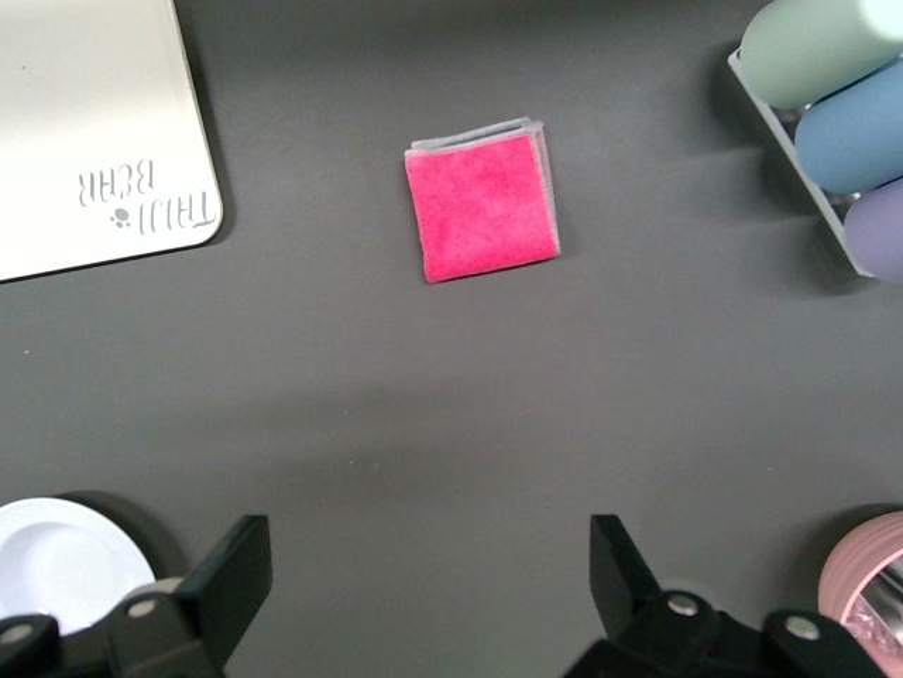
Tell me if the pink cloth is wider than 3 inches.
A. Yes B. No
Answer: A
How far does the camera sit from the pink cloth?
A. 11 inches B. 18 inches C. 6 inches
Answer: B
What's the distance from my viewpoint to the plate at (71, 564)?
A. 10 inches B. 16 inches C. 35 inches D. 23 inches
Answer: D
